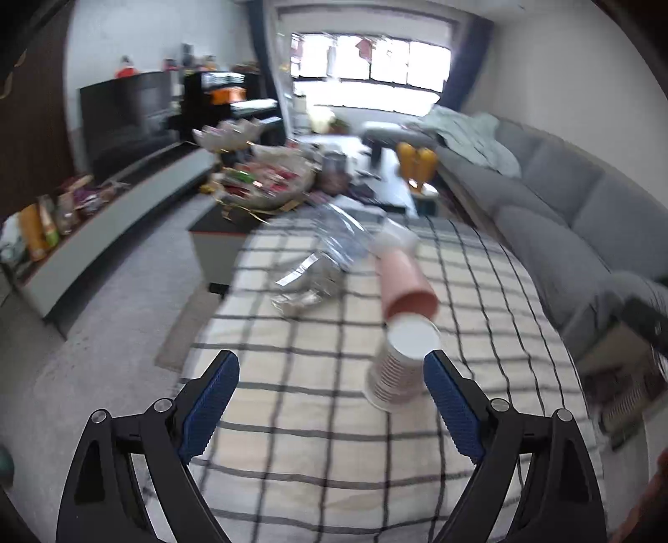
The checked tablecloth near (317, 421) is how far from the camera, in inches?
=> It's 9.5 in away.
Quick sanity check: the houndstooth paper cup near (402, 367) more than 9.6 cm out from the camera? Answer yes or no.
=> yes
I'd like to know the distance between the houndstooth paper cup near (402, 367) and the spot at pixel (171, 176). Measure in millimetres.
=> Straight line: 1927 mm.
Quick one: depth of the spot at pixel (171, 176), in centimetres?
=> 146.4 cm or so.
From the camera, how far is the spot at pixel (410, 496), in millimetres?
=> 178 mm, roughly.
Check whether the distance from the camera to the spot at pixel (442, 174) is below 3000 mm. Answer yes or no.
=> yes
